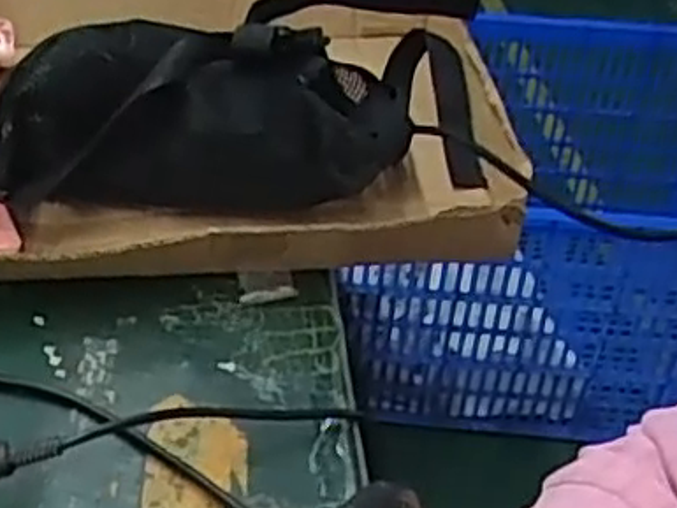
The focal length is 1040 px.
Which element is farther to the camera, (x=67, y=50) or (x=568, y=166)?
(x=568, y=166)

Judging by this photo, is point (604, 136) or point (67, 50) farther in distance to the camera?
point (604, 136)

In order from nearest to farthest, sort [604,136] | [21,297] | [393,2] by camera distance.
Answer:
1. [21,297]
2. [393,2]
3. [604,136]

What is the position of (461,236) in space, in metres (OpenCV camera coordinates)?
(0.070, -0.010, 0.599)

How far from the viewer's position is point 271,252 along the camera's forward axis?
0.580 metres

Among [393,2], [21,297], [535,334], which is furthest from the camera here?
[535,334]

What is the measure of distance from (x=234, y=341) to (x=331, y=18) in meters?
0.323

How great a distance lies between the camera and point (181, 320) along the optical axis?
0.580 metres

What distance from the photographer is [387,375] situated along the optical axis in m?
1.402

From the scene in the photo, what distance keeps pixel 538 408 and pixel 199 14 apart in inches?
32.29

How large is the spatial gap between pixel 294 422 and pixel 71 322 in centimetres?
14.1

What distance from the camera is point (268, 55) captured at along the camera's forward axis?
630mm

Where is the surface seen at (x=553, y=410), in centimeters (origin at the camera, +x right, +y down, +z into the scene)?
(28.4, 20.8, 142.1)

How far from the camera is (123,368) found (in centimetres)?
54.7

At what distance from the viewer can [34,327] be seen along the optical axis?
56.2cm

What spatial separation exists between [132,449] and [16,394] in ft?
0.235

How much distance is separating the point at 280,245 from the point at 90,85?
140mm

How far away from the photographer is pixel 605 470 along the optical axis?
16.62 inches

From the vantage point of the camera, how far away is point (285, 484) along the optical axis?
19.93 inches

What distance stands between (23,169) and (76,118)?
4.2 cm

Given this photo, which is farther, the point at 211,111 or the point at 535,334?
the point at 535,334

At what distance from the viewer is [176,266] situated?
0.585 m

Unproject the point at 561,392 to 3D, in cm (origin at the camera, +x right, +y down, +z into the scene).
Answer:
(29.1, 18.1, 139.8)
